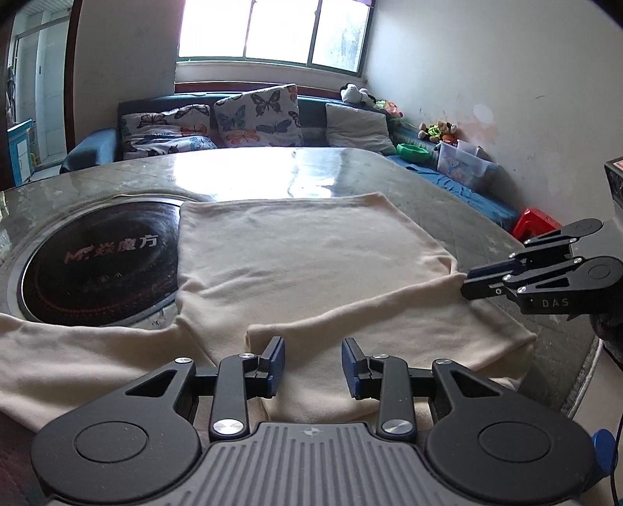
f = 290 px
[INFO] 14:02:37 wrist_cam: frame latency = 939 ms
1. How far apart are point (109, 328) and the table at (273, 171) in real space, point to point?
39 cm
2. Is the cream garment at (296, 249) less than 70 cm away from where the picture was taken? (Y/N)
Y
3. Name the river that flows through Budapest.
The Danube
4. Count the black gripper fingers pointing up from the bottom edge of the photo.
There are two gripper fingers at the bottom edge.
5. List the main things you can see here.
Table, cream garment, round black cooktop, sofa, cushions, window, toys, plastic bin
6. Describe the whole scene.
A cream garment is spread over a grey table beside a round black cooktop set into the surface. Behind the table, a blue sofa with cushions and some toys sits under a bright window. Black gripper parts reach in from the bottom and the right side.
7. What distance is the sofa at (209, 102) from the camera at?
164 cm
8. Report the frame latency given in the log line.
939 ms
